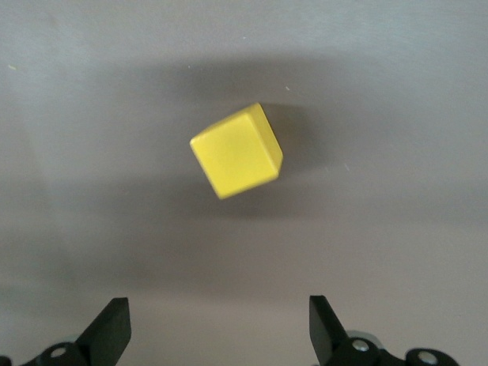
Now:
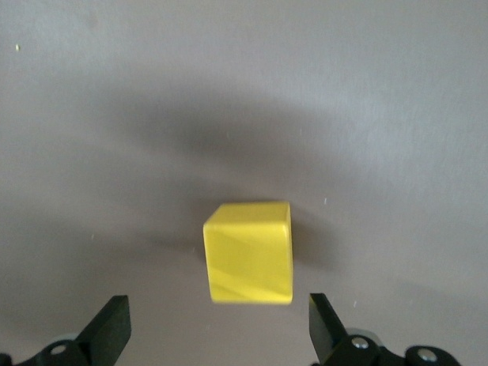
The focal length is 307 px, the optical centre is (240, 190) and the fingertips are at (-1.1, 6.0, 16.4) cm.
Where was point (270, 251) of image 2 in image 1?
[245, 138]
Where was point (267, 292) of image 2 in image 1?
[256, 174]
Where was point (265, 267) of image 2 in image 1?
[246, 155]
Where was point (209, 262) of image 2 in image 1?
[205, 165]
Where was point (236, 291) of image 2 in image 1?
[232, 180]
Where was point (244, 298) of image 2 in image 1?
[241, 184]
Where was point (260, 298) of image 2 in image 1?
[253, 181]
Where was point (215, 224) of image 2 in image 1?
[199, 136]
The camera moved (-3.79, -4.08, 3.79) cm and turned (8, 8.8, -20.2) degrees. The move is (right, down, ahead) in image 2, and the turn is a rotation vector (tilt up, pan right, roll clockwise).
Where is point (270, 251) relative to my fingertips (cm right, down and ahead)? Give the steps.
Match in image 1: (245, 138)
Lens distortion: small
With the camera's turn undone = (245, 138) rotated by (-8, -8.8, 20.2) degrees = (209, 177)
Parallax in y = 177 - 251 = -74 px
Pixels from centre = 177 - 190 = -13 px
Depth = (focal length × move down - pixels from centre × move ahead) / parallax = (307 × (-4.08) - (-13) × 3.79) / (-74) = (-1252.56 - (-49.27)) / (-74) = -1203.29 / (-74) = 16.3 cm
Right of the camera = (x - centre x) × depth / focal length = (270 - 240) × 16.3 / 307 = 1.6 cm
Down from the camera = (y - centre y) × depth / focal length = (251 - 190) × 16.3 / 307 = 3.2 cm
From the fingertips = (right, down, depth) - fingertips = (1.6, 3.2, 16.3) - (-1.1, 6.0, 16.4) = (2.7, -2.8, -0.1) cm
Would the fingertips close on that exact spot? no
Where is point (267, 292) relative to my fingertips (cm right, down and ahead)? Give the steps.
Match in image 1: (256, 174)
Lens distortion: small
With the camera's turn undone = (256, 174) rotated by (-8, -8.8, 20.2) degrees = (207, 214)
Parallax in y = 214 - 292 = -78 px
Pixels from centre = 214 - 190 = 24 px
Depth = (focal length × move down - pixels from centre × move ahead) / parallax = (307 × (-4.08) - 24 × 3.79) / (-78) = (-1252.56 - 90.96) / (-78) = -1343.52 / (-78) = 17.2 cm
Right of the camera = (x - centre x) × depth / focal length = (267 - 240) × 17.2 / 307 = 1.5 cm
Down from the camera = (y - centre y) × depth / focal length = (292 - 190) × 17.2 / 307 = 5.7 cm
From the fingertips = (right, down, depth) - fingertips = (1.5, 5.7, 17.2) - (-1.1, 6.0, 16.4) = (2.6, -0.3, 0.8) cm
Would the fingertips close on that exact spot? maybe
